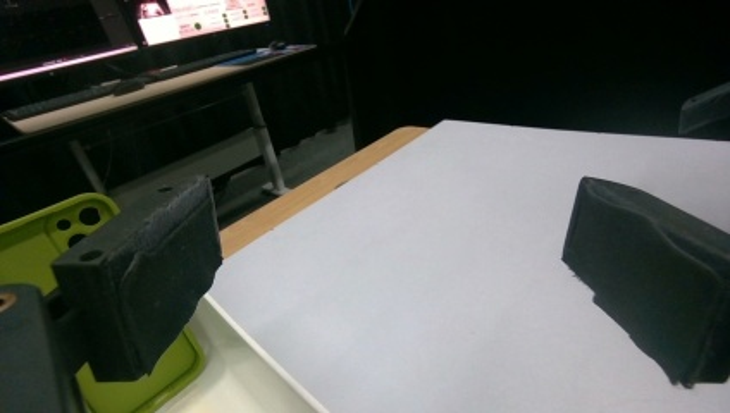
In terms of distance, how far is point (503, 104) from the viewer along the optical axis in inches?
49.14

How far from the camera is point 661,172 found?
1.369 feet

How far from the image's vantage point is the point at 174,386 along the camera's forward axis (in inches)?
10.66

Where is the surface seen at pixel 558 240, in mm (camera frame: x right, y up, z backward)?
(184, -31, -353)

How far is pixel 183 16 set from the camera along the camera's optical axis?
4.955ft

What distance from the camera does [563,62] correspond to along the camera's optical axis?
1.032 meters

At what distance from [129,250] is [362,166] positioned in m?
0.567

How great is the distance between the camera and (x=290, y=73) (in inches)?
92.67

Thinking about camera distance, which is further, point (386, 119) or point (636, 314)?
point (386, 119)

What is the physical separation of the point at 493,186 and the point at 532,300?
0.620 ft

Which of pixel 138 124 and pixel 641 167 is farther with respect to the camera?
pixel 138 124

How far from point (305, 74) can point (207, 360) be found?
7.812 feet

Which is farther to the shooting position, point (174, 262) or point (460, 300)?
point (460, 300)

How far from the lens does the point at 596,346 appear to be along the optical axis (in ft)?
0.831

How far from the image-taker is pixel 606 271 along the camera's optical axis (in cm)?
8.1

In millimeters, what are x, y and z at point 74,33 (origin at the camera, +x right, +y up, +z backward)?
(-1004, 601, -1283)
